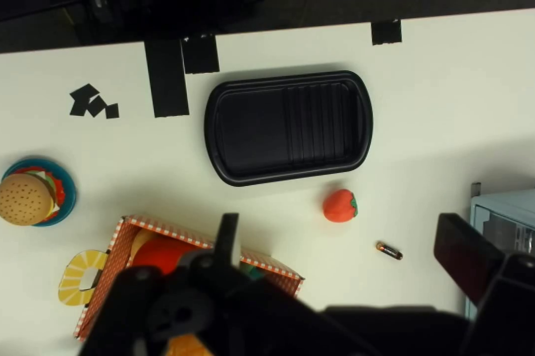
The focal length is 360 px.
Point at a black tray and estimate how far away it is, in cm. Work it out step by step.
Pixel: (253, 131)
Endpoints: (204, 137), (372, 116)
Apparent span = sqrt((372 - 204)**2 + (137 - 116)**2) = 169 px
Physical span ~ 25.4 cm
Distance = focal length * physical span / apparent span = 360 * 25.4 / 169 = 54.1 cm
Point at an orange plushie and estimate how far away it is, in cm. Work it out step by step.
Pixel: (339, 205)
Endpoints: (322, 208), (357, 204)
Apparent span = sqrt((357 - 322)**2 + (208 - 204)**2) = 35 px
Physical span ~ 5.5 cm
Distance = focal length * physical span / apparent span = 360 * 5.5 / 35 = 56.6 cm
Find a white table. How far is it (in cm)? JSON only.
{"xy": [442, 123], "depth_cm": 60.4}
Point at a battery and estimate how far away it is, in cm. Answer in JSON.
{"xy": [389, 250], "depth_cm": 63.8}
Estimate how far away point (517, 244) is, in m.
0.55
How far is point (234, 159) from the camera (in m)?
0.56
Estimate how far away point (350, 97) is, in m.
0.56
